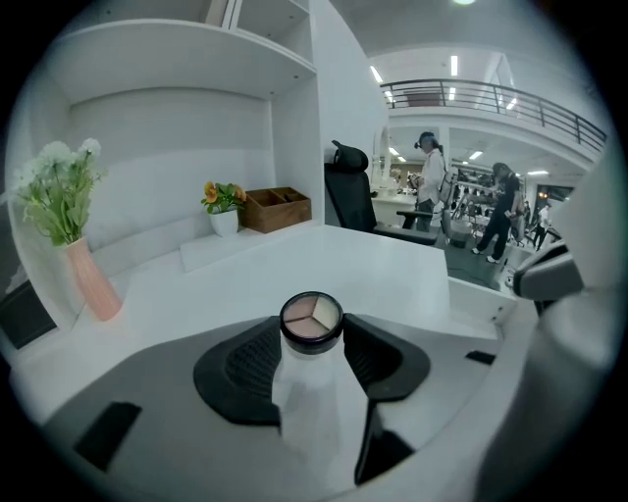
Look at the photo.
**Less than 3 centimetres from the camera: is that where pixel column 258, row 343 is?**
nope

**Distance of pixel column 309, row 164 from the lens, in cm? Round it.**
44 centimetres

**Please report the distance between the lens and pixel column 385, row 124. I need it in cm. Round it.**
140 centimetres

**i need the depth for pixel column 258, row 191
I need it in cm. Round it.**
45 centimetres

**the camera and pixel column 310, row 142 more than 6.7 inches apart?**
yep

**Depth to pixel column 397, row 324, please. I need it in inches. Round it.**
5 inches

